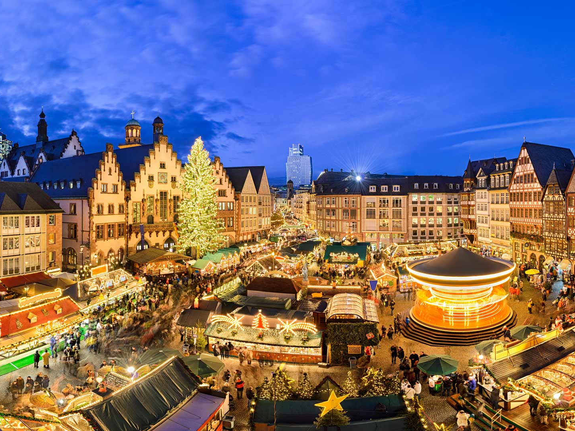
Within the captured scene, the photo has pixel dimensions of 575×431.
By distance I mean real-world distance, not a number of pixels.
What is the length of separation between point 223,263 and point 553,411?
118ft

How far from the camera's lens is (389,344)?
2353cm

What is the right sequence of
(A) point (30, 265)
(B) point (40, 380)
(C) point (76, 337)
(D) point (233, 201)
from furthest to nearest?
(D) point (233, 201)
(A) point (30, 265)
(C) point (76, 337)
(B) point (40, 380)

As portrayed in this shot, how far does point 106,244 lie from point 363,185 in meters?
40.7

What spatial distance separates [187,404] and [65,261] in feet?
124

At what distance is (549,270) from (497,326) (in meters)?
22.0

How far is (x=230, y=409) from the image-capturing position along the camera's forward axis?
1635 centimetres

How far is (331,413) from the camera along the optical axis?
11.3 metres

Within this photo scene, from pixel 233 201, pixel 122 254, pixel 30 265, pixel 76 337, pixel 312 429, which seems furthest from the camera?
pixel 233 201

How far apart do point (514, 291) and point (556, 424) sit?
24.1m

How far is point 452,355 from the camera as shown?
21834mm

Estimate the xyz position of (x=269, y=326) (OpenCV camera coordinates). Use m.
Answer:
(-0.93, 5.79, 21.66)

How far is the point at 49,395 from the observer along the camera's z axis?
1452cm

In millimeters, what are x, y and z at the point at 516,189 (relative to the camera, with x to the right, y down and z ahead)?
(27121, -3035, 48909)

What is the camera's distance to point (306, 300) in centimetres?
2856

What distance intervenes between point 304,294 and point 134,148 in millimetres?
31029

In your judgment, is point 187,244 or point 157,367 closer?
point 157,367

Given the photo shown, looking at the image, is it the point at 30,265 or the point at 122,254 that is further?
the point at 122,254

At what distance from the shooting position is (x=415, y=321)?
25697mm

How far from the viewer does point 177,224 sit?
50624mm

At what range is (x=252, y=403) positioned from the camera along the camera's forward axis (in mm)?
13426

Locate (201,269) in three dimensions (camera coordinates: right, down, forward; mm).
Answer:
(-8828, 5488, 42321)

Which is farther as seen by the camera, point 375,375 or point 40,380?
point 40,380
